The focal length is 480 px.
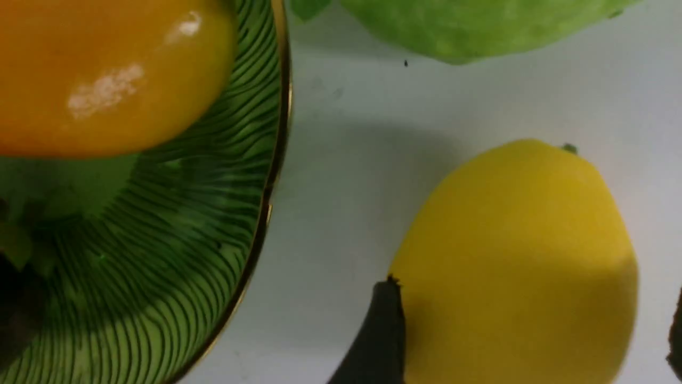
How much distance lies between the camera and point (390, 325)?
9.2cm

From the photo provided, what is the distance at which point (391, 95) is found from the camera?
17.6 cm

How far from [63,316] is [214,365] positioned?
68 mm

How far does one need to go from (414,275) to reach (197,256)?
104 millimetres

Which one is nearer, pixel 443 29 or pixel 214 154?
pixel 443 29

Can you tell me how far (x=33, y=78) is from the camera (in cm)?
13.4

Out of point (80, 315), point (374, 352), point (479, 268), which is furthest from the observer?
point (80, 315)

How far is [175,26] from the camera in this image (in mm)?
140

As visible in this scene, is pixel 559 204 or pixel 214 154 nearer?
pixel 559 204

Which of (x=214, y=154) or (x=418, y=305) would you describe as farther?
(x=214, y=154)

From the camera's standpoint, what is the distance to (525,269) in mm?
111

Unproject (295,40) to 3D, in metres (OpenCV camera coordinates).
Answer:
(-0.021, -0.060, 0.181)

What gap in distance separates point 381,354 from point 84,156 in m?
0.122

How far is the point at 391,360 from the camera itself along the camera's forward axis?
0.272 ft

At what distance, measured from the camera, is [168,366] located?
169mm

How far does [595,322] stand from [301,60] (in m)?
0.131

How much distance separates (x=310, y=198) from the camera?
188 millimetres

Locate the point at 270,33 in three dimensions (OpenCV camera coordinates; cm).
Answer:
(-2.5, -5.3, 15.3)

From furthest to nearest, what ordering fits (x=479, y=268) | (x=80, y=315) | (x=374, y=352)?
1. (x=80, y=315)
2. (x=479, y=268)
3. (x=374, y=352)

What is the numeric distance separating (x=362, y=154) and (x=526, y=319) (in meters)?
0.091

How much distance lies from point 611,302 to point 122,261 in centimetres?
18.1

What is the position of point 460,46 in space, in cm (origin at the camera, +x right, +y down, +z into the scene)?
(3.0, -4.2, 13.2)

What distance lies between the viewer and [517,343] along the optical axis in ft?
0.358
